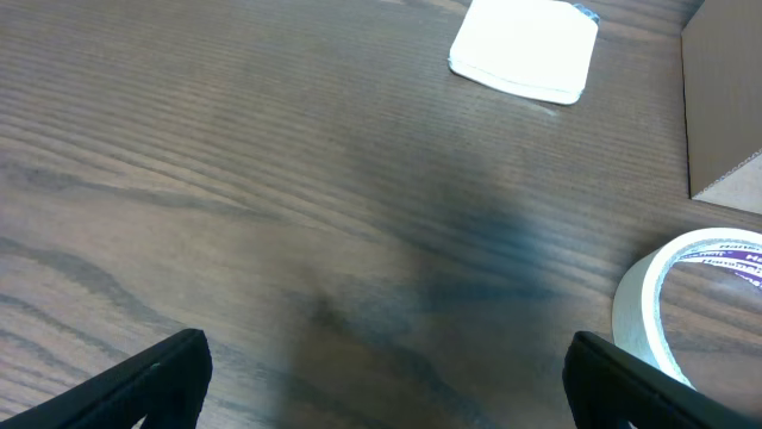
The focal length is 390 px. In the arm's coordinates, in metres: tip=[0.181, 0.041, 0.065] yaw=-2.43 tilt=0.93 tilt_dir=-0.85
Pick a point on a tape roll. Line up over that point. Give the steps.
Tape roll: pixel (726, 248)
Going straight down, the gripper lands at: (383, 378)
Error right in the picture ≈ 0.152 m
Error up in the picture ≈ 0.051 m
Picture right, in the arm's axes = (cos(yaw), sin(yaw)) = (cos(-2.43), sin(-2.43)) = (-0.757, -0.653)
Picture up, in the arm's axes = (-sin(yaw), cos(yaw)) = (0.653, -0.757)
Move = error right · picture right + error up · picture up = 0.152 · (-0.757, -0.653) + 0.051 · (0.653, -0.757) = (-0.082, -0.138) m
Goal = tip + move = (0.181, 0.041) + (-0.082, -0.138) = (0.099, -0.097) m
Distance to move = √((-0.082)² + (-0.138)²) = 0.161 m
Lined up before moving (within 0.02 m)? 0.161 ≥ 0.02, so no
